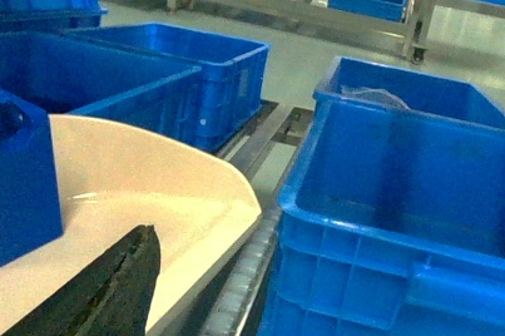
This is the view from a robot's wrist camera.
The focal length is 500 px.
- Still short of the blue bin at x=421, y=295 after the jaws advance 360 millimeters straight ahead? (Y/N)
- N
- In the image from the wrist camera, what shift lines the gripper up on the blue bin at x=421, y=295?
- right by 72 millimeters, then down by 215 millimeters
